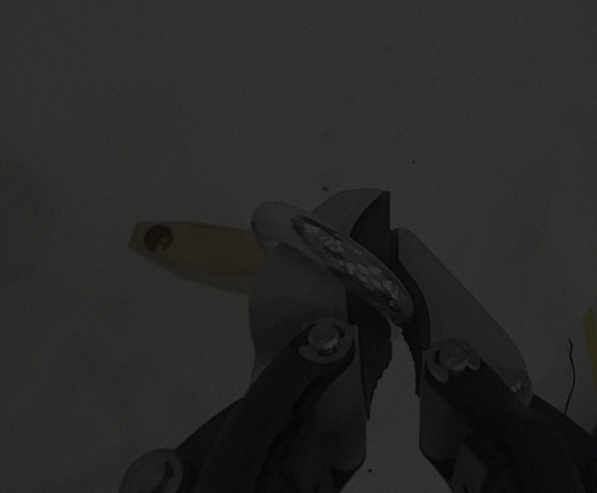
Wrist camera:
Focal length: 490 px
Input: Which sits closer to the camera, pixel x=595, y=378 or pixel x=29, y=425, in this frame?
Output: Pixel x=29, y=425 sits closer.
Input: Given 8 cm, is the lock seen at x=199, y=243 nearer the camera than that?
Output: no
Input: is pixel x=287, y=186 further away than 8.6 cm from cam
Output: yes
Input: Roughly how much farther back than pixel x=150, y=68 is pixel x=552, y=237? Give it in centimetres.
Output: by 18.3 cm
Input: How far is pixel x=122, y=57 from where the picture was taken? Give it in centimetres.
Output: Estimated at 17.2 cm.
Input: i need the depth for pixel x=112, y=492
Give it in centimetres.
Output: Roughly 18.7 cm.
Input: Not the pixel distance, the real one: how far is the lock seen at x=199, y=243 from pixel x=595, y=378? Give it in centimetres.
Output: Just about 259.9 cm.
